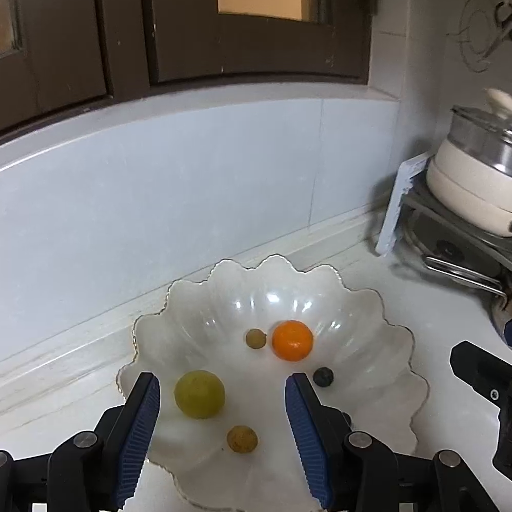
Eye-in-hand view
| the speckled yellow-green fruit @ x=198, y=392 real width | 0.04 m |
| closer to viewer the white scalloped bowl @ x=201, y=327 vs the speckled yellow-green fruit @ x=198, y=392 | the speckled yellow-green fruit |
